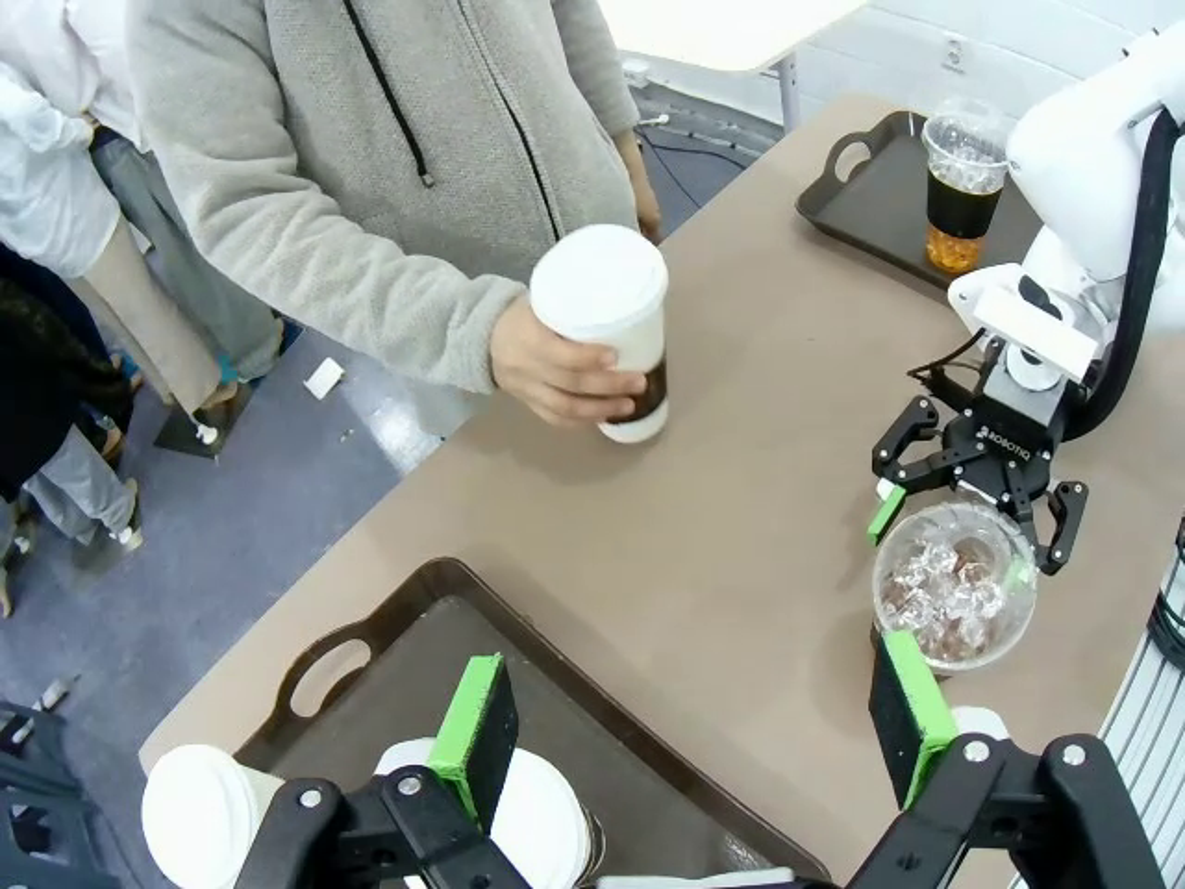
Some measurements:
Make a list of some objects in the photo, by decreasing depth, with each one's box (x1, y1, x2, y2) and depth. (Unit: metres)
brown serving tray: [796, 111, 1041, 294], 0.679 m
clear plastic cup: [922, 98, 1011, 274], 0.499 m
brown serving tray: [237, 559, 828, 880], 0.406 m
clear plastic cup: [872, 502, 1037, 676], 0.308 m

